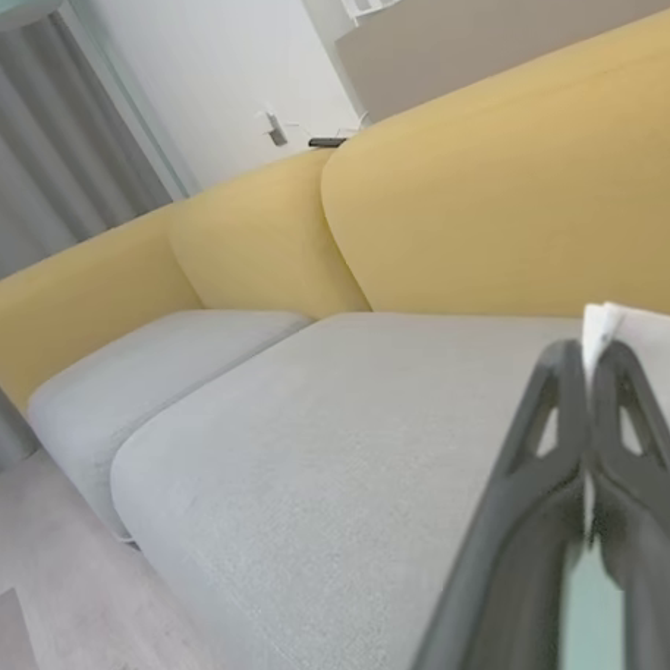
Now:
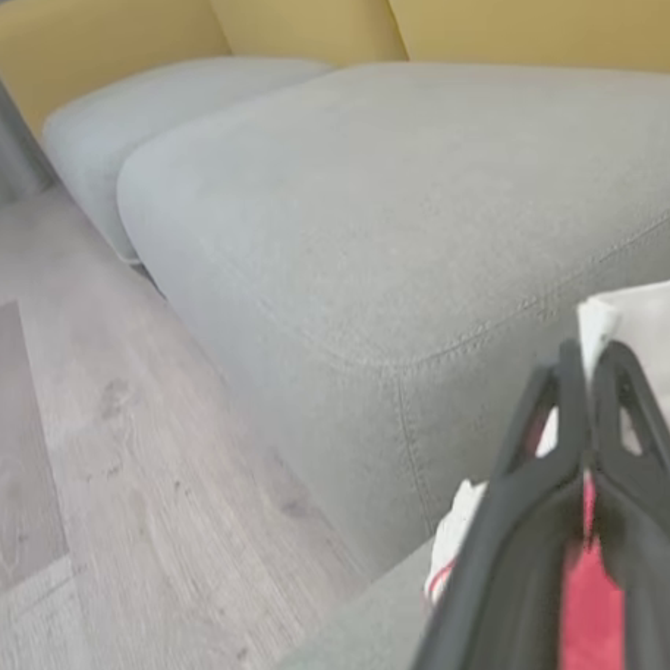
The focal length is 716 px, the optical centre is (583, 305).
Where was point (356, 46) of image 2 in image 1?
[321, 297]
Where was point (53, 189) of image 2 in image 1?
[37, 455]
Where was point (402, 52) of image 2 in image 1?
[364, 302]
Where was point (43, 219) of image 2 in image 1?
[30, 489]
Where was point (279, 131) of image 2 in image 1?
[258, 421]
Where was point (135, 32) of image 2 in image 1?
[109, 300]
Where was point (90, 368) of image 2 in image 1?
[96, 657]
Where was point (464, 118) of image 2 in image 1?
[420, 400]
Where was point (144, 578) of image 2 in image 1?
out of view
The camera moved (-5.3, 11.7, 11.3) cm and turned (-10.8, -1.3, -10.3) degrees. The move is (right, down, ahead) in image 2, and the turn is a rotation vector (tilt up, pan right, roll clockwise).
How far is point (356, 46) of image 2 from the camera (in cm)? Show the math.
In image 1: (321, 297)
Lens distortion: small
Without the rotation = (321, 297) rotated by (10.8, 1.3, 10.3) degrees = (351, 115)
Shift in y = 115 - 46 = 69 px
Pixels from centre = 115 - 305 = -190 px
Depth = (focal length * move down - pixels from centre * move ahead) / shift = (716 * 11.7 - (-190) * 11.3) / 69 = (8377.2 - (-2147)) / 69 = 10524.2 / 69 = 152.5 cm
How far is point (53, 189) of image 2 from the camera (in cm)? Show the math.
In image 1: (37, 455)
Lens distortion: too large to triangulate
Depth by eye ~ 268.8 cm
